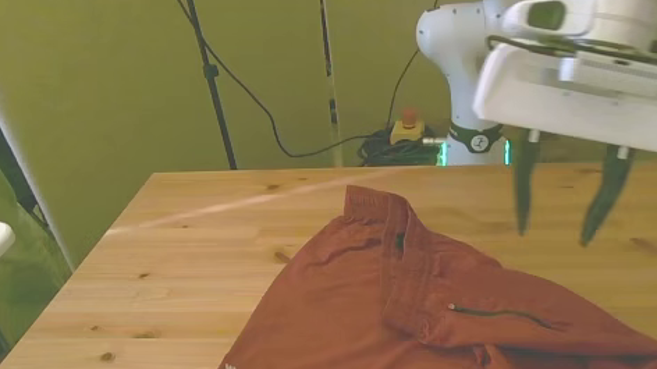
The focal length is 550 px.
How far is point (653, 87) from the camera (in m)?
0.477
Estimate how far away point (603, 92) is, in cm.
48.0
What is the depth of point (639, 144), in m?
0.486
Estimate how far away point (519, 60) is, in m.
0.474
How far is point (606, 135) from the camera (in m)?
0.485
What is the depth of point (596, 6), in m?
0.441
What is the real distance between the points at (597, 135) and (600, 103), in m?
0.028
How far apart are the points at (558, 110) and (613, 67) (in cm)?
5.6
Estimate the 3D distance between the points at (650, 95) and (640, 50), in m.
0.042
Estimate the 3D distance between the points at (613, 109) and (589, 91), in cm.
2.6
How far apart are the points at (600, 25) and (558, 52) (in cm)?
3.8
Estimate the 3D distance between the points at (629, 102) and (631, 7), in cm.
8.1
